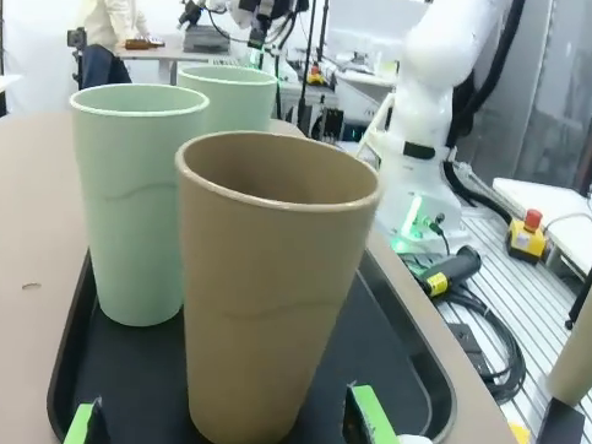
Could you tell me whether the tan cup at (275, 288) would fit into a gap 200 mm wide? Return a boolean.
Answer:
True
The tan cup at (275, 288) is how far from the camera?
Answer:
Looks like 6.6 in.
